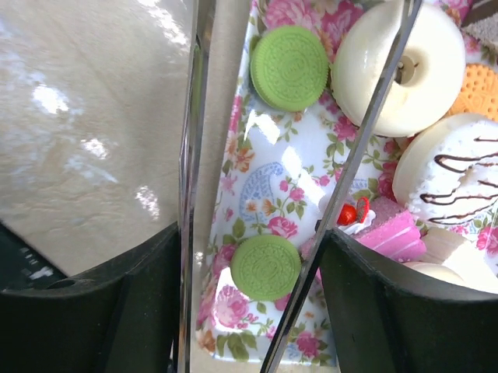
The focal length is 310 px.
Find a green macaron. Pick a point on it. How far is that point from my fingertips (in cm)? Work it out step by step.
Where the fingertips would meet: pixel (252, 228), depth ≈ 14.9 cm
Green macaron: pixel (289, 60), depth ≈ 16.3 cm
Forward = object depth - fingertip depth = 16.3 - 14.9 = 1.4 cm
Right of the fingertips ≈ 2.0 cm
Down from the fingertips ≈ -8.8 cm
Total distance = √(forward² + right² + down²) = √(1.4² + 2.0² + (-8.8)²) = 9.1 cm
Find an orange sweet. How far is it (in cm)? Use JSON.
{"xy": [478, 97], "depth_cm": 18.5}
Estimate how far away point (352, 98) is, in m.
0.160
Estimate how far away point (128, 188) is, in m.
0.177
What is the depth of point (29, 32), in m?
0.154
